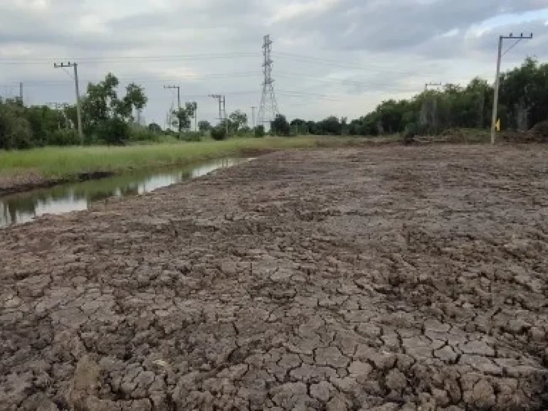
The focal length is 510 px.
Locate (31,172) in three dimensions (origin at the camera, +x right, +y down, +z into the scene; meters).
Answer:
(-10.10, -1.39, 21.36)

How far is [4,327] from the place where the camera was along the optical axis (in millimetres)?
4312

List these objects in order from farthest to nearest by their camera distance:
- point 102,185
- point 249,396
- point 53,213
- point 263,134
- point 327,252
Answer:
point 263,134, point 102,185, point 53,213, point 327,252, point 249,396

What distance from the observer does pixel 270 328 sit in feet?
13.0

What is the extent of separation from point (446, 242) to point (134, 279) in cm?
383

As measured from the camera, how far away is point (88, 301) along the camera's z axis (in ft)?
15.7

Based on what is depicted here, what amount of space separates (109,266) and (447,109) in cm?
5178

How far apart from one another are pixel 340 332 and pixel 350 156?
21.0 m

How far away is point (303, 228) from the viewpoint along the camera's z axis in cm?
763

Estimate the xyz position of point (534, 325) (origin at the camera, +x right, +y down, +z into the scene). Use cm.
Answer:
(204, 94, 402)

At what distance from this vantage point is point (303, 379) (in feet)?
10.7

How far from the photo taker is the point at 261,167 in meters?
20.6

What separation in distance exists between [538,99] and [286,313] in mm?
45959

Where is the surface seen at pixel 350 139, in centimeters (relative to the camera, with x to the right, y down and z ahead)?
(761, -655, 5088)

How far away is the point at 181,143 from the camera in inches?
1873

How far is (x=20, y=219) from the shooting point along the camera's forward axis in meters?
13.2

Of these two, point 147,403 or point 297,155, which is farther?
point 297,155

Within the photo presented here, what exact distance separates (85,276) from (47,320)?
1.14 meters

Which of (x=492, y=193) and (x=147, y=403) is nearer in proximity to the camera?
(x=147, y=403)

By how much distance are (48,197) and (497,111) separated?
39149 millimetres

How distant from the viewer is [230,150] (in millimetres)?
42344

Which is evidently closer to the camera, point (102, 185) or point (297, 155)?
point (102, 185)

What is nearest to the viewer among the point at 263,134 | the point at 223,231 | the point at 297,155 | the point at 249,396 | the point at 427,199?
the point at 249,396
